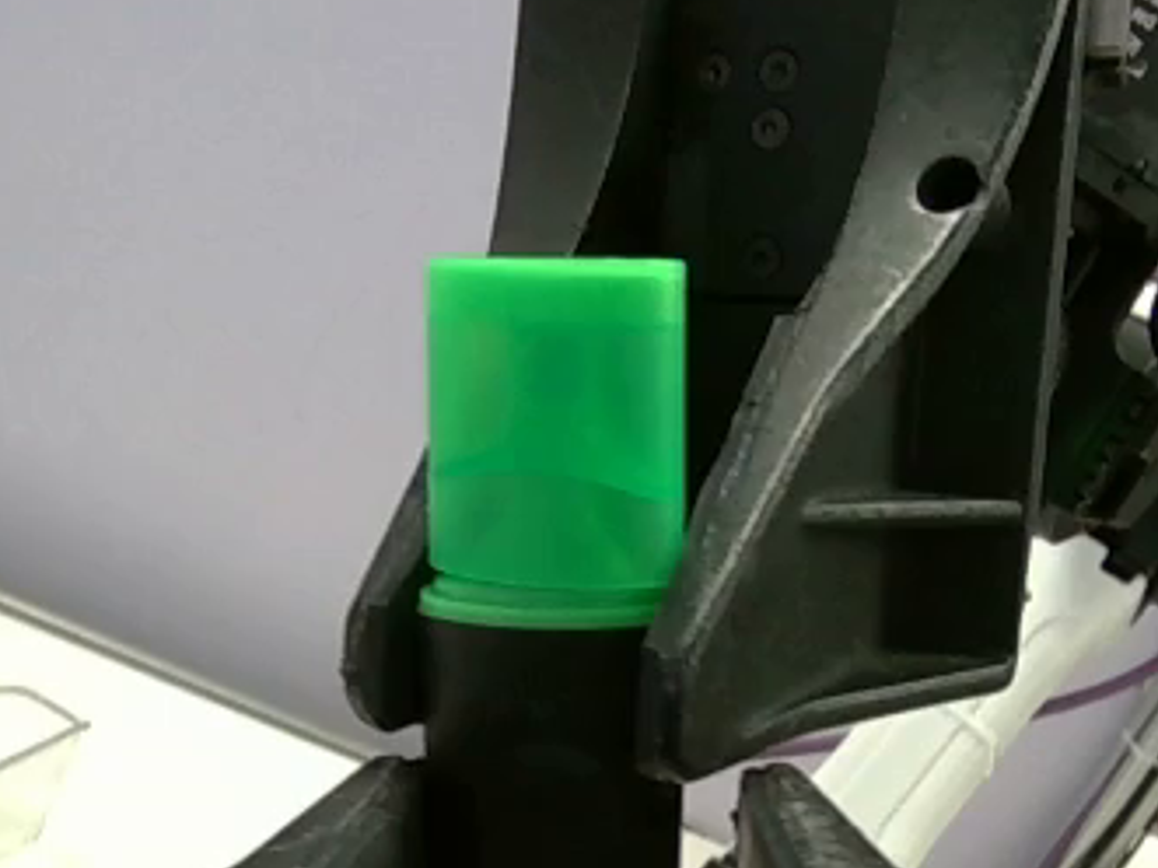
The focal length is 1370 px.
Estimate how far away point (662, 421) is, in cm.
13.1
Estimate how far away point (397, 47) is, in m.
0.680
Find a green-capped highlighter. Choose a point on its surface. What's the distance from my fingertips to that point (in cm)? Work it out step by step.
Where the fingertips would meet: at (582, 785), depth ≈ 14.9 cm
Green-capped highlighter: at (561, 355), depth ≈ 12.6 cm
Forward = object depth − fingertip depth = 12.6 − 14.9 = -2.3 cm
Right of the fingertips ≈ -0.1 cm
Down from the fingertips ≈ -4.2 cm
Total distance = √(forward² + right² + down²) = √((-2.3)² + (-0.1)² + (-4.2)²) = 4.8 cm
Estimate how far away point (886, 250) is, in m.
0.159
